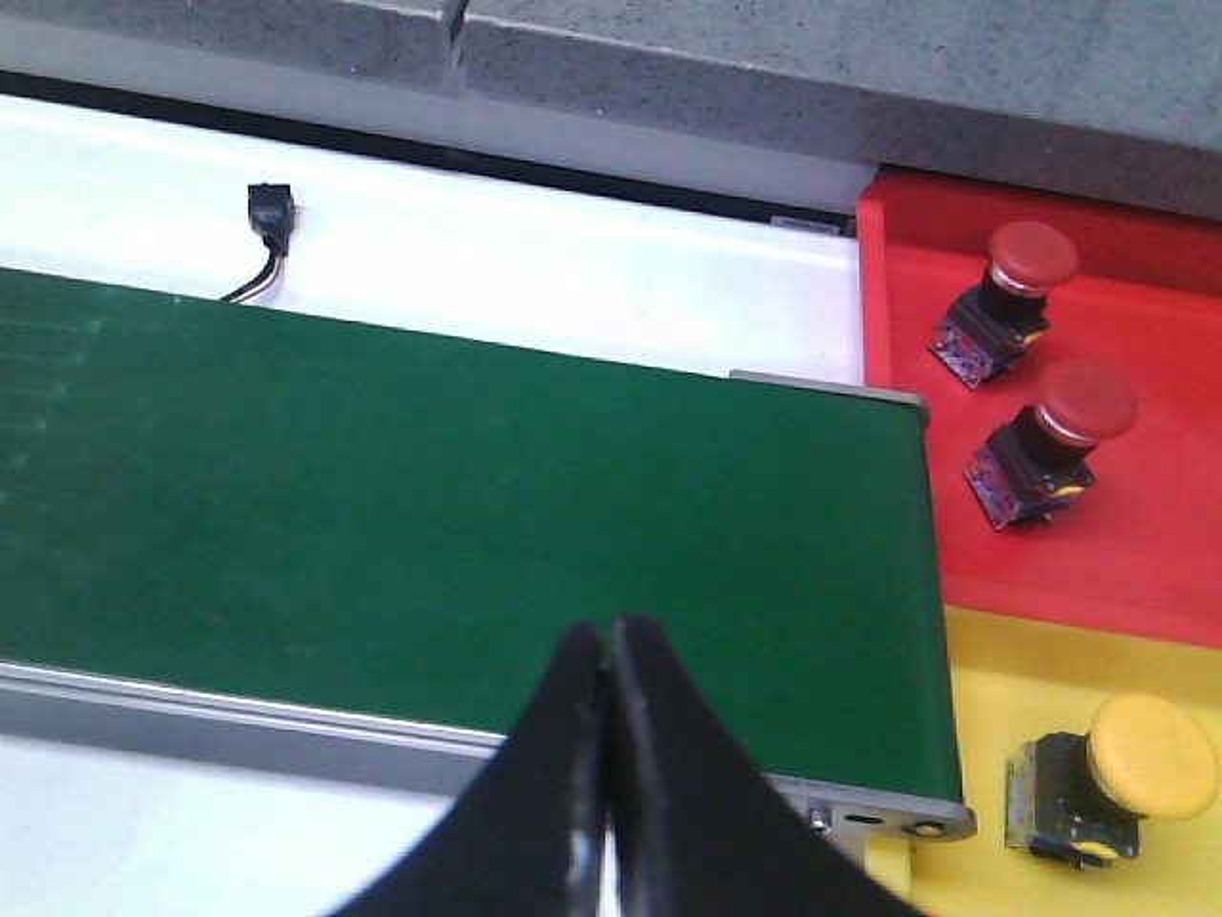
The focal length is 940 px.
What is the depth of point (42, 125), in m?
0.512
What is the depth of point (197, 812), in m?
0.321
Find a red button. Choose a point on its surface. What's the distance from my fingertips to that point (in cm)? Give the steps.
Where the fingertips would meet: at (628, 695), depth ~ 11.7 cm
Red button: at (1028, 249), depth ~ 40.9 cm
Ahead = object depth - fingertip depth = 40.9 - 11.7 = 29.2 cm
Right of the fingertips ~ 18.0 cm
Down from the fingertips ~ -11.3 cm
Distance = sqrt(ahead**2 + right**2 + down**2) = sqrt(29.2**2 + 18.0**2 + (-11.3)**2) = 36.1 cm
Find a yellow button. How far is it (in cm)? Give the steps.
Location: (1152, 759)
Edges: (1143, 812), (1167, 702)
Size in pixels = sqrt((1167 - 1143)**2 + (812 - 702)**2) = 113 px
Real size ~ 3.6 cm
Distance = focal length * real size / size in pixels = 940 * 3.6 / 113 = 29.9 cm
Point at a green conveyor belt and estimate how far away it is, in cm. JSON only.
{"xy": [260, 505], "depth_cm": 31.2}
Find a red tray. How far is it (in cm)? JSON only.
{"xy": [1131, 562], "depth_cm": 41.0}
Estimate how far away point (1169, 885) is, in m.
0.333
